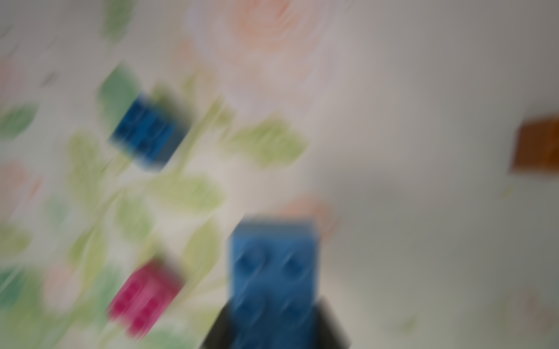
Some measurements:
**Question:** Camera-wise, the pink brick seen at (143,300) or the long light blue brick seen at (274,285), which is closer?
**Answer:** the long light blue brick

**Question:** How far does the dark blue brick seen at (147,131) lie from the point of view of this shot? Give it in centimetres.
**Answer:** around 14.5 cm

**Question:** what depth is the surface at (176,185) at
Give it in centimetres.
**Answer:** around 16.6 cm

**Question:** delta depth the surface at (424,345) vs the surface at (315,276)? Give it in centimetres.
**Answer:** around 8.5 cm

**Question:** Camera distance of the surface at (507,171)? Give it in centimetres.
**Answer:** around 16.8 cm

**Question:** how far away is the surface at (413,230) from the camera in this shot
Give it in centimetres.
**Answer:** around 16.7 cm

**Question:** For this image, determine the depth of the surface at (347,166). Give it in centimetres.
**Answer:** around 16.7 cm

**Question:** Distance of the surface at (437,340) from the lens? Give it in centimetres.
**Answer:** around 16.6 cm

